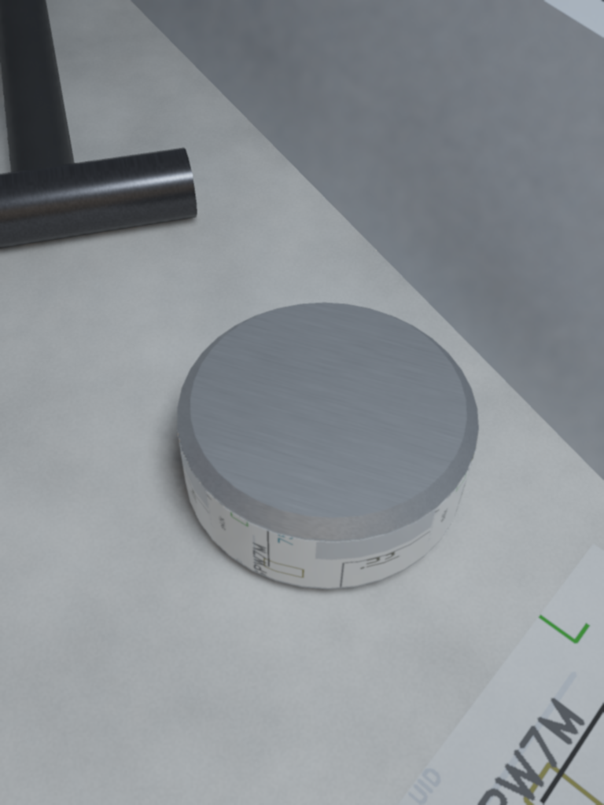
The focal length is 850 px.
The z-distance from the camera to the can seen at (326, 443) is 22.7 cm.
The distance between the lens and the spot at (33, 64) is 36.4 cm.
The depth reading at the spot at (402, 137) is 28.3 cm.
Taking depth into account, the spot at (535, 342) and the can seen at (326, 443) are 8.2 cm apart.
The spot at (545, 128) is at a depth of 22.4 cm.
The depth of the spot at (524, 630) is 23.2 cm.
